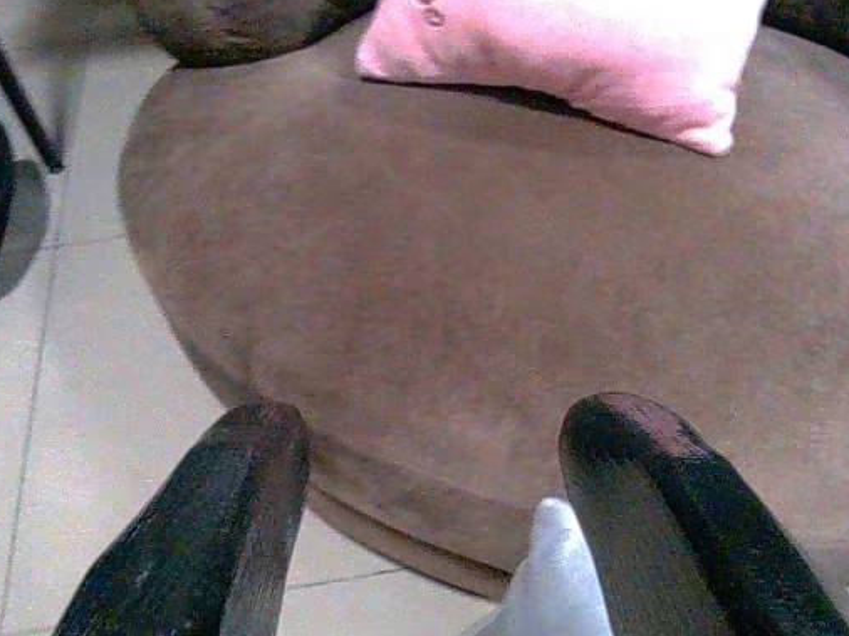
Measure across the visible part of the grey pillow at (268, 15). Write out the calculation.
Real size ≈ 19.6 cm
Edges: (140, 15), (356, 15)
Apparent size = 356 - 140 = 216 px
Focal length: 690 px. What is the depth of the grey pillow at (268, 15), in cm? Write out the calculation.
Distance = focal length · real size / apparent size = 690 · 19.6 / 216 = 62.6 cm
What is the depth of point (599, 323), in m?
0.42
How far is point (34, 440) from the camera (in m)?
0.85
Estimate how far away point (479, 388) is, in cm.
41.5
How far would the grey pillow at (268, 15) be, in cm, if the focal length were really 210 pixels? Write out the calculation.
Distance = focal length · real size / apparent size = 210 · 19.6 / 216 = 19.1 cm
